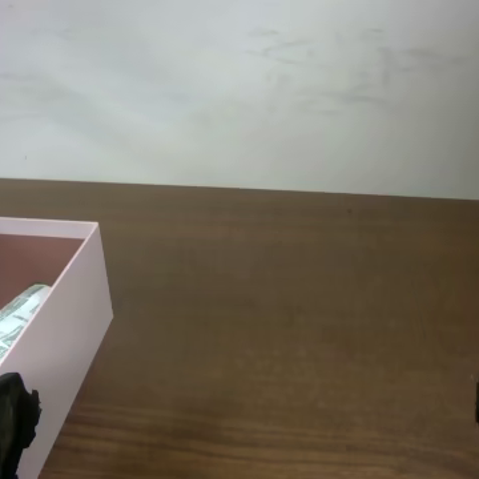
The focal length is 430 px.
Please report the left/right offset of the box located at column 21, row 253 from the gripper. Round it.
=> Left: 17 cm
